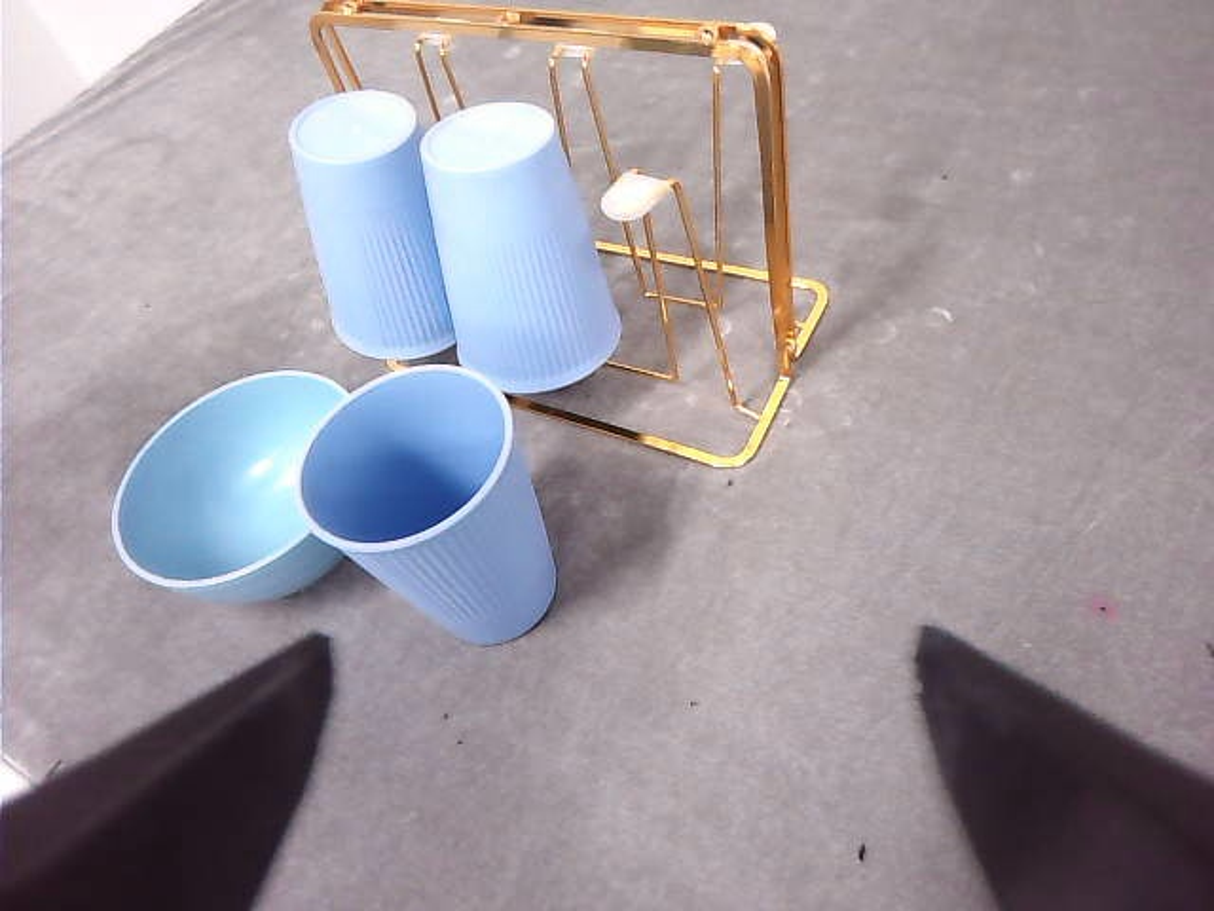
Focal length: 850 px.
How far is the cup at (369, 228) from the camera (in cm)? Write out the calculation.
Real span ≈ 12.4 cm
Endpoints: (347, 94), (392, 358)
Span in pixels = sqrt((392 - 347)^2 + (358 - 94)^2) = 268 px
Depth = focal length * real span / span in pixels = 850 * 12.4 / 268 = 39.3 cm
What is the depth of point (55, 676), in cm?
41.5
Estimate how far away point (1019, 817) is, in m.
0.095
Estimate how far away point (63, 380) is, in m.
0.558
